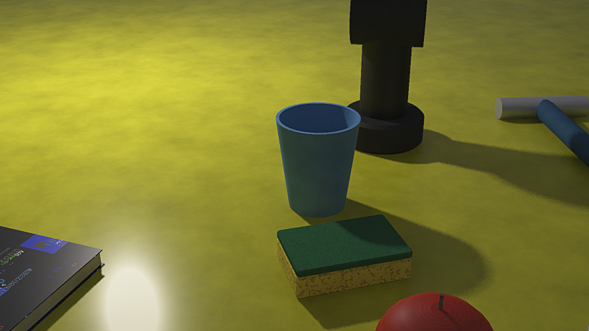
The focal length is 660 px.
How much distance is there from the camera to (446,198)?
640mm

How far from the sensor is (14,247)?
1.769 ft

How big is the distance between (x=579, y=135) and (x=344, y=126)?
0.914 feet

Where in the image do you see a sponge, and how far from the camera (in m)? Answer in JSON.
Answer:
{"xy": [342, 255], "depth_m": 0.506}

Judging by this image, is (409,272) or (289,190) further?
(289,190)

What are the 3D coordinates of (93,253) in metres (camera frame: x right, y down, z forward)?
(-0.162, 0.071, 0.532)

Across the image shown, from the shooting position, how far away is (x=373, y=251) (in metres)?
0.511

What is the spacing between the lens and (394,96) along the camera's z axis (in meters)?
0.716

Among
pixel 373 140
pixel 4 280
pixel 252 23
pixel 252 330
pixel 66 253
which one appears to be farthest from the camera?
pixel 252 23

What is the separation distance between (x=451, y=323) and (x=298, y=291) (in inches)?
5.97

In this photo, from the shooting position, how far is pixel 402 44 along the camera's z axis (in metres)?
0.694

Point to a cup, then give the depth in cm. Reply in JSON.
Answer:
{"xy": [317, 155], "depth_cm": 57.1}

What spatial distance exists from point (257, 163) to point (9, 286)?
0.961ft

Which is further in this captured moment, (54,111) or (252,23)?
(252,23)

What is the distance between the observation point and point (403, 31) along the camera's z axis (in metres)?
0.676

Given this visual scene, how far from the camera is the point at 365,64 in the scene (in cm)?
71.3

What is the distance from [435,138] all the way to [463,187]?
4.79 inches

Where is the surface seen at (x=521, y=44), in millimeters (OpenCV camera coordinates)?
(384, -204, 1116)

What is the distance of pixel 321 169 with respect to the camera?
1.899ft
